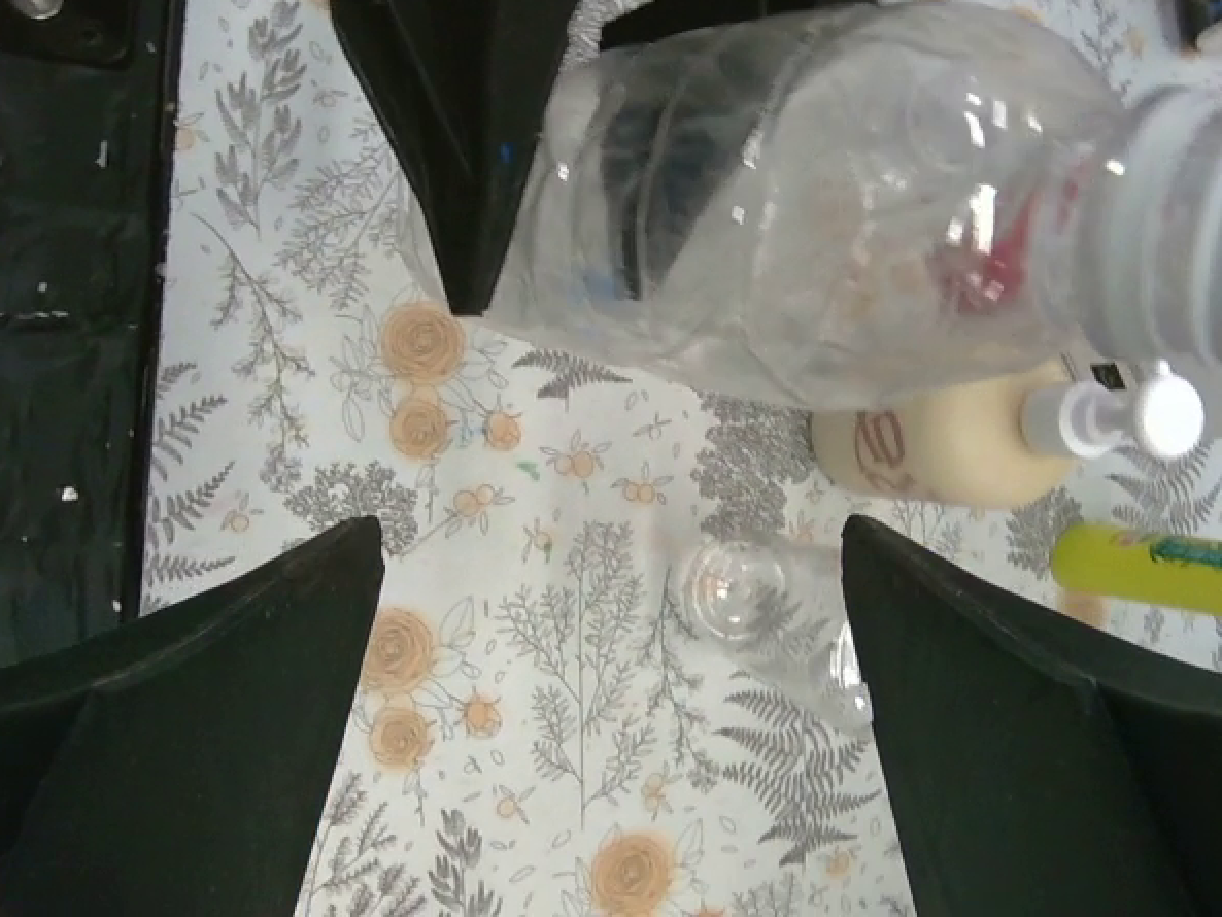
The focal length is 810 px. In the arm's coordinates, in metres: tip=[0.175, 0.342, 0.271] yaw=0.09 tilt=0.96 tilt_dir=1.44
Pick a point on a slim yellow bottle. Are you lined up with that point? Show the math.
Slim yellow bottle: at (1181, 571)
Where the gripper would land if it went straight down: (461, 500)
Gap right in the image ≈ 0.362 m
Gap up in the image ≈ -0.038 m
Image right, in the arm's axes = (cos(yaw), sin(yaw)) = (cos(0.09), sin(0.09)) = (0.996, 0.090)
Image up, in the arm's axes = (-sin(yaw), cos(yaw)) = (-0.090, 0.996)
Move = gap right × image right + gap up × image up = 0.362 × (0.996, 0.090) + (-0.038) × (-0.090, 0.996) = (0.364, -0.005) m
New position = tip + move = (0.175, 0.342) + (0.364, -0.005) = (0.539, 0.337) m
Length of the move = √(0.364² + (-0.005)²) = 0.364 m
Lined up (within 0.02 m)? 0.364 ≥ 0.02, so no
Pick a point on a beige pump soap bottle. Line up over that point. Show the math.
Beige pump soap bottle: at (983, 444)
Where the gripper would land if it went straight down: (461, 500)
Gap right in the image ≈ 0.199 m
Gap up in the image ≈ 0.024 m
Image right, in the arm's axes = (cos(yaw), sin(yaw)) = (cos(0.09), sin(0.09)) = (0.996, 0.090)
Image up, in the arm's axes = (-sin(yaw), cos(yaw)) = (-0.090, 0.996)
Move = gap right × image right + gap up × image up = 0.199 × (0.996, 0.090) + 0.024 × (-0.090, 0.996) = (0.196, 0.042) m
New position = tip + move = (0.175, 0.342) + (0.196, 0.042) = (0.371, 0.384) m
Length of the move = √(0.196² + 0.042²) = 0.200 m
Lined up to begin with (within 0.02 m)? 0.200 ≥ 0.02, so no
